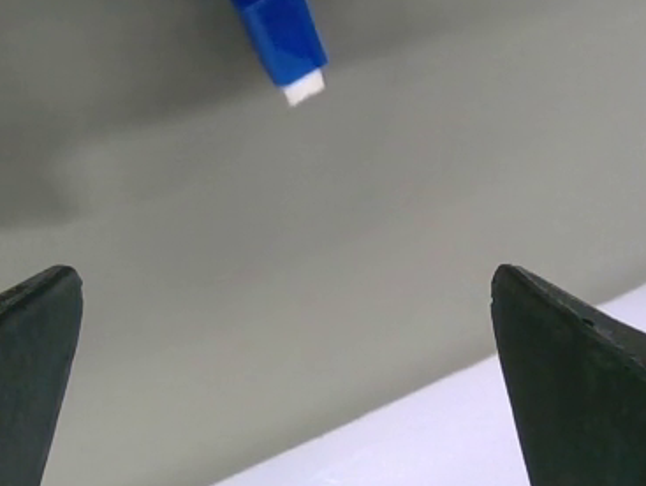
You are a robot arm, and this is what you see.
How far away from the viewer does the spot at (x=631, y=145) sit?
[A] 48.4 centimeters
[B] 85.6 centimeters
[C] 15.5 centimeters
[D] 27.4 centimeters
D
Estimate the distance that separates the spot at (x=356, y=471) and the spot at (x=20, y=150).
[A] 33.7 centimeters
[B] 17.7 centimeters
A
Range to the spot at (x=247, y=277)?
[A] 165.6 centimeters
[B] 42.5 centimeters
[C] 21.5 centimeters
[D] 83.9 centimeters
C
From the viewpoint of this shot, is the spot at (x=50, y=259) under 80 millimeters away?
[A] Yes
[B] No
B
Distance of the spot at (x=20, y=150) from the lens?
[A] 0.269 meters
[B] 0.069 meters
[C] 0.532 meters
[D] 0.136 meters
D
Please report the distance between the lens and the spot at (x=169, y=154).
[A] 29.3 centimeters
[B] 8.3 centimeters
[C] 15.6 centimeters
C
